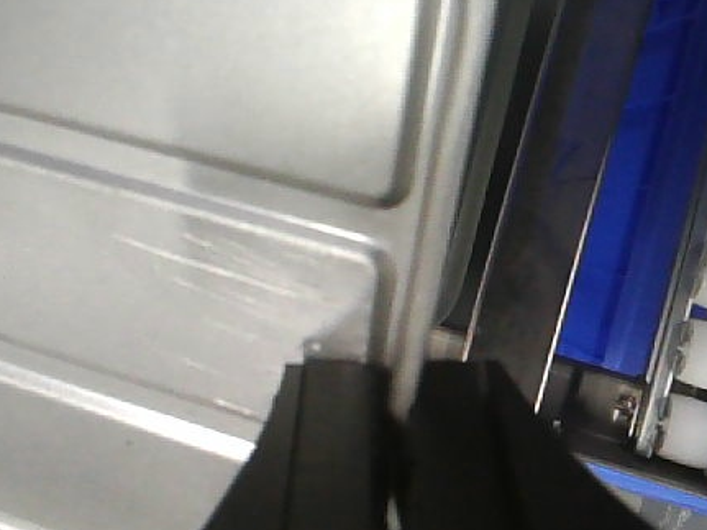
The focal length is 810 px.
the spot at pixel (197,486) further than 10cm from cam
yes
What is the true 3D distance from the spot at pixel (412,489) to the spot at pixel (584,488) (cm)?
about 1.8cm
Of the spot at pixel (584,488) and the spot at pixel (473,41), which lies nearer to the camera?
the spot at pixel (584,488)
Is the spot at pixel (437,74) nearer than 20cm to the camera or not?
yes
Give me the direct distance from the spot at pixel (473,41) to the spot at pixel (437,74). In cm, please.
about 0.7cm
